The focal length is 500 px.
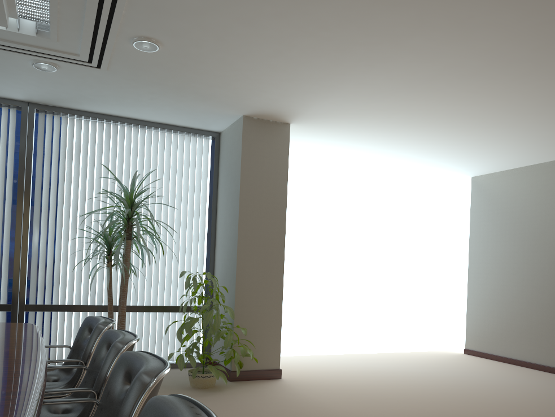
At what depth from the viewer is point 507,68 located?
14.1 feet

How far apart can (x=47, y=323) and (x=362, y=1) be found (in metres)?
4.72

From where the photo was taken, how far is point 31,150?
18.6 ft

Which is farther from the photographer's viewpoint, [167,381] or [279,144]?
[279,144]

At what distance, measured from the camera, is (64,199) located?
5901 mm

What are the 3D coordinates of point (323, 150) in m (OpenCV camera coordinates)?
(0.66, -0.82, 7.32)

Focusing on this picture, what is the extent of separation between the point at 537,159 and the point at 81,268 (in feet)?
21.0

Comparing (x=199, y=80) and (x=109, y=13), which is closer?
(x=109, y=13)

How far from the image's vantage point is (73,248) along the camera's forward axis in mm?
5835

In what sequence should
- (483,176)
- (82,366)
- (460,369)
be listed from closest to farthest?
(82,366) < (460,369) < (483,176)

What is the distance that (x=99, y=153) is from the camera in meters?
6.08

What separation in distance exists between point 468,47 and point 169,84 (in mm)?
2712

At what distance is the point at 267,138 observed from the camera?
5959mm

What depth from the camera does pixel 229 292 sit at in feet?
19.0

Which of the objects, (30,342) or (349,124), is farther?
(349,124)

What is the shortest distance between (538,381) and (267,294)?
12.2 ft

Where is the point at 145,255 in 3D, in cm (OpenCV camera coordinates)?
(-164, 59, 615)

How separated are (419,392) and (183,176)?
153 inches

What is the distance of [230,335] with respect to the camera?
514 centimetres

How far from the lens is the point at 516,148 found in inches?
267

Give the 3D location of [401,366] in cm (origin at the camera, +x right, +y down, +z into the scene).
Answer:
(175, 223, 683)

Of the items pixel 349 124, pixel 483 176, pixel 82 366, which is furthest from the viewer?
pixel 483 176

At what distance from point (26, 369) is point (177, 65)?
3026 mm
